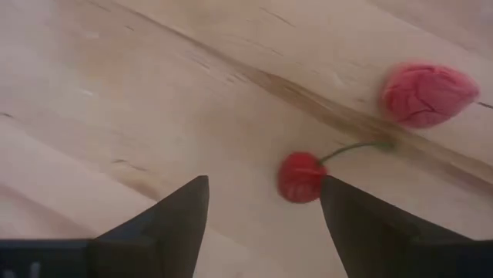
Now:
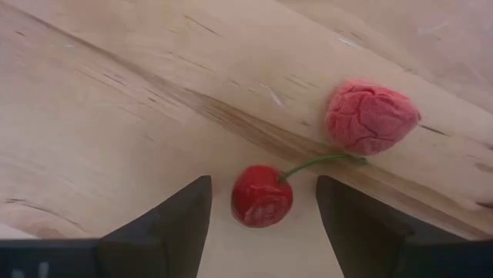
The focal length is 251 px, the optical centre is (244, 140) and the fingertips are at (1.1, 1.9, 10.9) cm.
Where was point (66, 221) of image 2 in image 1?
[157, 178]
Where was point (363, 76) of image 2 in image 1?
[425, 56]
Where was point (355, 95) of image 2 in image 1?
[415, 73]
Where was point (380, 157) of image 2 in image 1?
[433, 131]
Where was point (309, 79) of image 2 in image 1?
[371, 61]
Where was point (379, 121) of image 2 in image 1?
[436, 96]
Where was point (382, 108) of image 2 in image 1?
[441, 84]
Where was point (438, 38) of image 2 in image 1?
out of view
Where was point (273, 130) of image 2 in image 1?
[332, 106]
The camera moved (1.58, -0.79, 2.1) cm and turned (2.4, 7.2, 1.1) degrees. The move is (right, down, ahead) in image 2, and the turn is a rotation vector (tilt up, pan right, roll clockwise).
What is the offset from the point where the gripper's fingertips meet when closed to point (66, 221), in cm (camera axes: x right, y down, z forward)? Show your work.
Same point in image 1: (157, 178)
Lens distortion: small
Without the rotation = (157, 178) rotated by (-2.4, -7.2, -1.1) degrees = (120, 193)
Disparity in x = 120 - 66 = 54 px
Pixels from centre = 120 - 244 = -124 px
Depth = (focal length × move right - pixels from centre × move ahead) / disparity = (251 × 1.58 - (-124) × 2.1) / 54 = (396.58 - (-260.4)) / 54 = 656.98 / 54 = 12.2 cm
Right of the camera ≈ -8.8 cm
Down from the camera ≈ 4.0 cm
Offset = (right, down, depth) - fingertips = (-8.8, 4.0, 12.2) - (1.1, 1.9, 10.9) = (-9.9, 2.1, 1.3) cm
Would closing now pinch that exact spot? no
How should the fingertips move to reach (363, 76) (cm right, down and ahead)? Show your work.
Same point in image 1: (425, 56)
Lens distortion: small, but the point shifts too little to triangulate reliably
Depth by eye ≈ 10.6 cm
Right of the camera = (x - centre x) × depth / focal length = (363 - 244) × 10.6 / 251 = 5.0 cm
Down from the camera = (y - centre y) × depth / focal length = (76 - 140) × 10.6 / 251 = -2.7 cm
Offset = (right, down, depth) - fingertips = (5.0, -2.7, 10.6) - (1.1, 1.9, 10.9) = (3.9, -4.6, -0.3) cm
Would closing now pinch that exact spot? no
